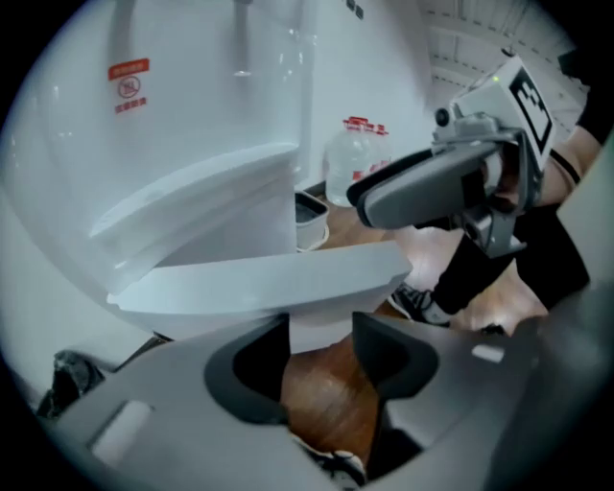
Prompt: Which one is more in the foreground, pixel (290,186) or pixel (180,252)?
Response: pixel (180,252)

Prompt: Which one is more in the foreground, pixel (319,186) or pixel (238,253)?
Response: pixel (238,253)

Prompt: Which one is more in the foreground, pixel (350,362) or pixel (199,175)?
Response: pixel (199,175)

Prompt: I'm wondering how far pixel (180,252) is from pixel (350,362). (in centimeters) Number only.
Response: 46.2

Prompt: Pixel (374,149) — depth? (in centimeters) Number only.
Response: 71.1

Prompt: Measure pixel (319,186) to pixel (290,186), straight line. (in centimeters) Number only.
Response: 75.8

